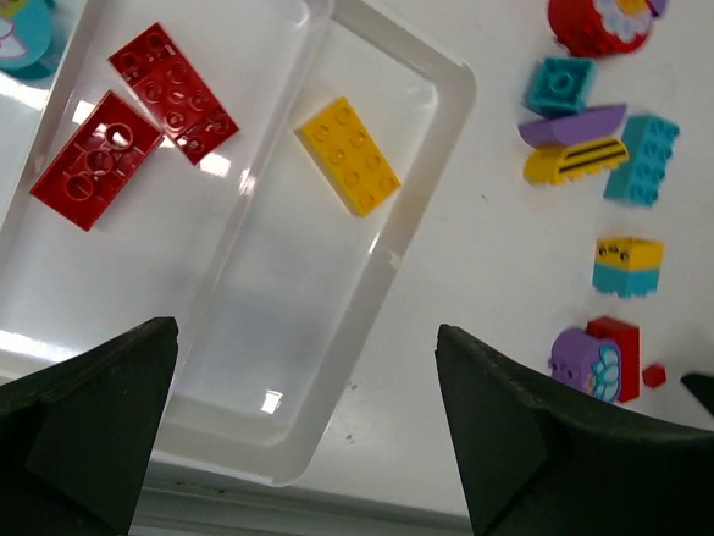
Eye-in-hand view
- Suppose the small red plastic cube at [656, 376] was accidentally set down in the yellow brick at [336, 138]'s spot. To return it, should it go left or right in this view?
- Right.
- Imagine looking back at the camera from the far side of the scene. Would the yellow brick at [336, 138] be on your right or left compared to the small red plastic cube at [656, 376]?
- Right.
- Is the red lego at [116, 139] less or more of a hazard to an arm working on the right side of the view than to one on the left?
- Less.
